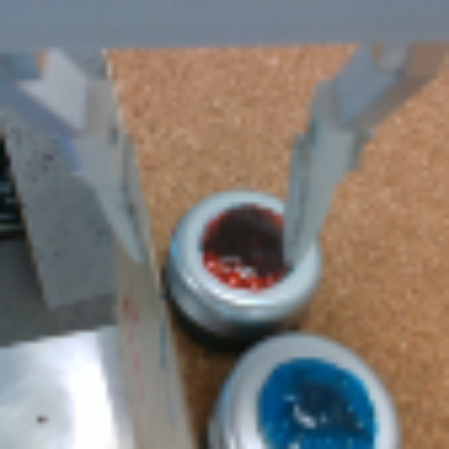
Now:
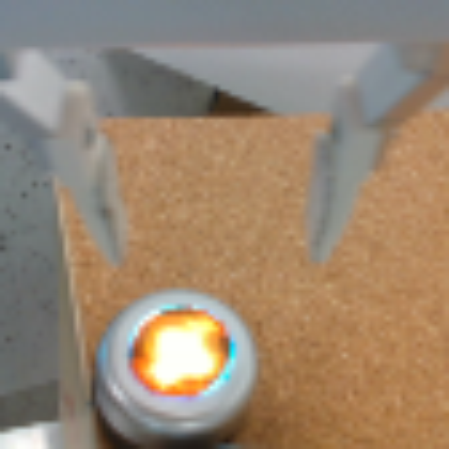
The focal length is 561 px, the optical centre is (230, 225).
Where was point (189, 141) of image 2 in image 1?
[243, 45]
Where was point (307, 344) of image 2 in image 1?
[366, 247]
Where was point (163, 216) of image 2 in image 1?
[220, 122]
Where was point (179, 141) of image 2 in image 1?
[233, 45]
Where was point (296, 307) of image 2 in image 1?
[355, 211]
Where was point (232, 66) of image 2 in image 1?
out of view
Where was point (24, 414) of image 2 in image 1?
[74, 322]
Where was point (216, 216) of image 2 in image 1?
[273, 122]
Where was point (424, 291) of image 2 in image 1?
out of view
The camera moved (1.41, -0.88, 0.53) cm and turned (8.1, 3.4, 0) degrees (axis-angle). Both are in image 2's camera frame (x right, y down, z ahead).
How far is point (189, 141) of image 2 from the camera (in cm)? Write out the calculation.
In image 1: (243, 45)
Lens distortion: small
Without the rotation = (243, 45) rotated by (-8.1, -3.4, 0) degrees = (210, 129)
Disparity in x = 210 − 189 = 21 px
Pixels from centre = 210 − 230 = -20 px
Depth = (focal length × move right − pixels from centre × move ahead) / disparity = (561 × 1.41 − (-20) × 0.53) / 21 = (791.01 − (-10.6)) / 21 = 801.61 / 21 = 38.2 cm
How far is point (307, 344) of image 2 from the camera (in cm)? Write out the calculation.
In image 1: (366, 247)
Lens distortion: small
Without the rotation = (366, 247) rotated by (-8.1, -3.4, 0) degrees = (333, 327)
Disparity in x = 333 − 307 = 26 px
Pixels from centre = 333 − 230 = 103 px
Depth = (focal length × move right − pixels from centre × move ahead) / disparity = (561 × 1.41 − 103 × 0.53) / 26 = (791.01 − 54.59) / 26 = 736.42 / 26 = 28.3 cm
